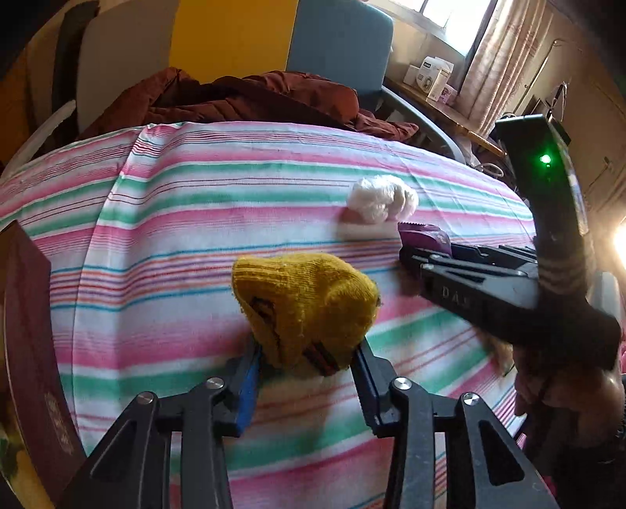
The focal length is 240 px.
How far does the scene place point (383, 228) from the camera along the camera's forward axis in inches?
8.28

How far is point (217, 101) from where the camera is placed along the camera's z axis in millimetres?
295

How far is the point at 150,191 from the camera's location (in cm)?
17.3

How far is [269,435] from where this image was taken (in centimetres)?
10.2

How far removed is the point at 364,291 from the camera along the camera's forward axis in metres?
0.091

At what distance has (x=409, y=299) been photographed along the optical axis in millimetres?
174

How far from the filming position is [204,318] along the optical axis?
0.128 metres

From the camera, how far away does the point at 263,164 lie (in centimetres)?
21.6

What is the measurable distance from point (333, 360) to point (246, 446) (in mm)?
64

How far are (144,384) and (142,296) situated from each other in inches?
2.15

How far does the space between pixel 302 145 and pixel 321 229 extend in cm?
13.4

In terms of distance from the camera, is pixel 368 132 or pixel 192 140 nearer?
pixel 192 140

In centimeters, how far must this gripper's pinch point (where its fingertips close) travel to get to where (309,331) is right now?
3.5

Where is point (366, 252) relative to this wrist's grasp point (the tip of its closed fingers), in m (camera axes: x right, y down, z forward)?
(0.047, -0.051, 0.057)

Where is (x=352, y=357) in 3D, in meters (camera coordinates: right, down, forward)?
(0.020, 0.037, 0.100)

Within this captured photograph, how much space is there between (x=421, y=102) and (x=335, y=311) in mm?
1055

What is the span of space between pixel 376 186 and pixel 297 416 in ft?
0.584

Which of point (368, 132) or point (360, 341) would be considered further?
point (368, 132)

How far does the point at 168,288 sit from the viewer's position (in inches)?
5.15

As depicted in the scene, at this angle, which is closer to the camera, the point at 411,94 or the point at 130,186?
the point at 130,186

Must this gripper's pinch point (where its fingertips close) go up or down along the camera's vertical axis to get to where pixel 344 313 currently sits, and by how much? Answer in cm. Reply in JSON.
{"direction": "up", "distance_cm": 1.9}

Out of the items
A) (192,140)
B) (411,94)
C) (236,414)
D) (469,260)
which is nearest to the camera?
(236,414)

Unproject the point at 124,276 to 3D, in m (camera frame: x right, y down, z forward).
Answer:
(-0.127, 0.002, 0.132)

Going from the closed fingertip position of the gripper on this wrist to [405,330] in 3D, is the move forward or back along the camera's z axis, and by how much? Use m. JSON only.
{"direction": "forward", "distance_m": 0.027}

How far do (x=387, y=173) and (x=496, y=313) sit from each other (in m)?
0.239

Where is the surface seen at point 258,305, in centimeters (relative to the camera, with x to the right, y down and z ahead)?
(-2.0, 1.3, 9.6)

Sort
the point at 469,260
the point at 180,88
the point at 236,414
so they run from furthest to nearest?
the point at 180,88, the point at 469,260, the point at 236,414
